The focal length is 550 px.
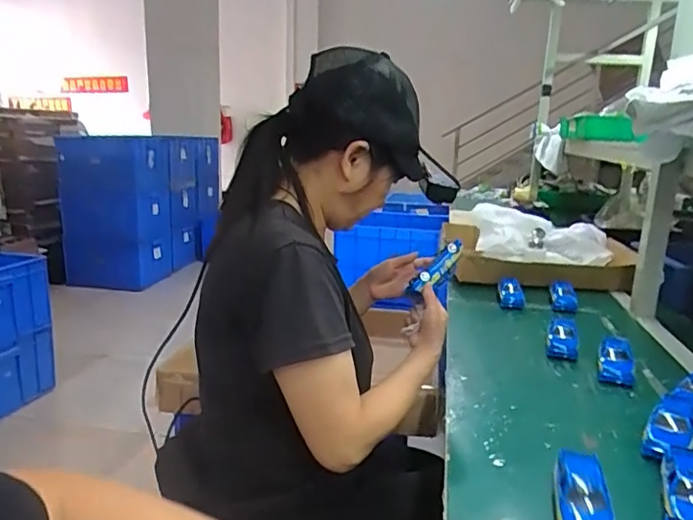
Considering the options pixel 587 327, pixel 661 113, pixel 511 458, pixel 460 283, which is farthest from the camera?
pixel 460 283

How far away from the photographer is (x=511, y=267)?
4.630 feet

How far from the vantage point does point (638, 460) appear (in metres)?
0.670

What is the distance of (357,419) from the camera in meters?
0.705

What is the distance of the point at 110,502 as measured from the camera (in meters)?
0.389

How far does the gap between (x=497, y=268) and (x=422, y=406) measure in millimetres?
437

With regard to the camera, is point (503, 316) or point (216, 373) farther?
point (503, 316)

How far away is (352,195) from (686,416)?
52.8 cm

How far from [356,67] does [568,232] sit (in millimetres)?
997

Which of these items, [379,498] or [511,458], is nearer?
[511,458]

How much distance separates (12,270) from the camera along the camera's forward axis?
2307 millimetres

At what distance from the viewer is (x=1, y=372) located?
224.2cm

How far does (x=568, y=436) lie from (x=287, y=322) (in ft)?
1.299

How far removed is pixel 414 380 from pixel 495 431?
0.432ft

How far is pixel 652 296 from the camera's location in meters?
1.198

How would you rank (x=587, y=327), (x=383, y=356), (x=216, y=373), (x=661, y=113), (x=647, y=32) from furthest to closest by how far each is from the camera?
(x=647, y=32), (x=383, y=356), (x=587, y=327), (x=661, y=113), (x=216, y=373)

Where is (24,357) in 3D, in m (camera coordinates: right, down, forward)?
(-1.386, 0.421, 2.366)

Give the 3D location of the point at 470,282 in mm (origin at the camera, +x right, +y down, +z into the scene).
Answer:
(321, 58, 1422)

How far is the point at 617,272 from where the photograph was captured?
137.1 centimetres

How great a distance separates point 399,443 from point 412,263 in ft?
1.503

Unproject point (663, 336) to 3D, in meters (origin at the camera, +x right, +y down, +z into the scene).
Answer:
(0.677, 0.164, 1.174)

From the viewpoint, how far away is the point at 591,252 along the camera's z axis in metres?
1.556

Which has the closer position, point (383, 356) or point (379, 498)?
point (379, 498)
